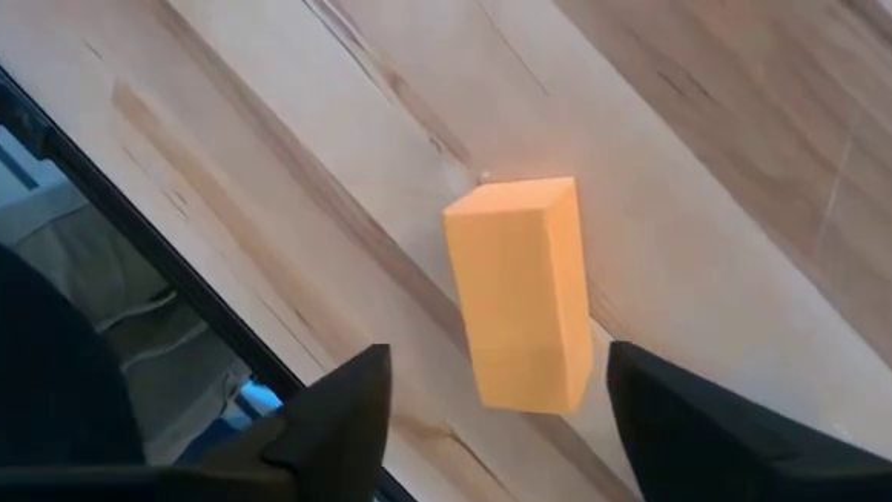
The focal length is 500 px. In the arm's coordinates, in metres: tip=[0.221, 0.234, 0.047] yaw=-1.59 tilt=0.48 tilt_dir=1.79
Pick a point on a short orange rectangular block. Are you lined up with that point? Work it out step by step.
Short orange rectangular block: at (524, 292)
Where the gripper would land: (541, 312)
Error right in the image ≈ -0.005 m
Error up in the image ≈ 0.005 m
Image right, in the arm's axes = (cos(yaw), sin(yaw)) = (cos(-1.59), sin(-1.59)) = (-0.019, -1.000)
Image up, in the arm's axes = (-sin(yaw), cos(yaw)) = (1.000, -0.019)
Move = error right × image right + error up × image up = -0.005 × (-0.019, -1.000) + 0.005 × (1.000, -0.019) = (0.005, 0.005) m
Goal = tip + move = (0.221, 0.234) + (0.005, 0.005) = (0.226, 0.239) m
Length of the move = √(0.005² + 0.005²) = 0.007 m
Lined up (within 0.02 m)? 0.007 < 0.02, so yes
